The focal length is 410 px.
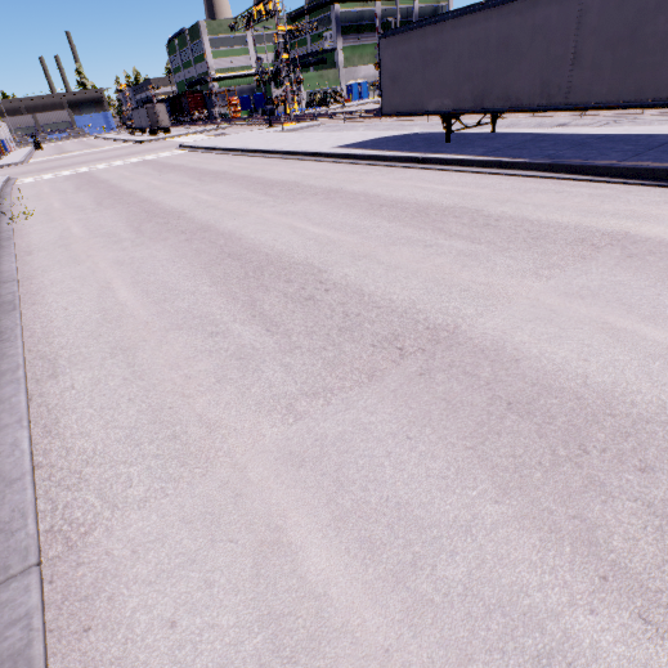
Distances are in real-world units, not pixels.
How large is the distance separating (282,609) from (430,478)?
124cm

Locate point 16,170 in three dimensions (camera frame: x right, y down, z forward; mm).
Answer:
(-26149, -13452, 31681)

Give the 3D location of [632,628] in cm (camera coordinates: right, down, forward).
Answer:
(141, 139, 211)

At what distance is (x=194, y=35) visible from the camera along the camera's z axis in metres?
68.5

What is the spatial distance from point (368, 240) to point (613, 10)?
7.85 meters

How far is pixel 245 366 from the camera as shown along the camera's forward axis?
169 inches

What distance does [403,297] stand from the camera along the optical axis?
17.2 ft

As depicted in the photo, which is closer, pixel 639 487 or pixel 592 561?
pixel 592 561

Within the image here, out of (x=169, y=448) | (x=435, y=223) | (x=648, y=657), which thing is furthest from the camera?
(x=435, y=223)

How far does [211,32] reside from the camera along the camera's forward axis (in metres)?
66.4

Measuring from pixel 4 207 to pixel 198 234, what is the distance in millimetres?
11849

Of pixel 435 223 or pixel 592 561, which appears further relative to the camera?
pixel 435 223

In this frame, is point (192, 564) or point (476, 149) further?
point (476, 149)

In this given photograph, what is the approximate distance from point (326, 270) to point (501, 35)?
995cm

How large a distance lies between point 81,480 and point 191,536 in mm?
1158

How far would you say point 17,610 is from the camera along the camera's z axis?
2299mm

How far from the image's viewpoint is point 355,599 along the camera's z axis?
230 cm

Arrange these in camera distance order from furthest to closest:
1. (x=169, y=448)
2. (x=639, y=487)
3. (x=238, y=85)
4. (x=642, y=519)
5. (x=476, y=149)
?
(x=238, y=85), (x=476, y=149), (x=169, y=448), (x=639, y=487), (x=642, y=519)

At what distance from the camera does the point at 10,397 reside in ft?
13.4

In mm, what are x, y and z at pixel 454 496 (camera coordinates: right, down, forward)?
(778, 1050, 2790)

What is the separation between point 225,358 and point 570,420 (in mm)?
3224

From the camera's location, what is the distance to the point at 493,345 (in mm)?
4187

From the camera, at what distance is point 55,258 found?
853 centimetres
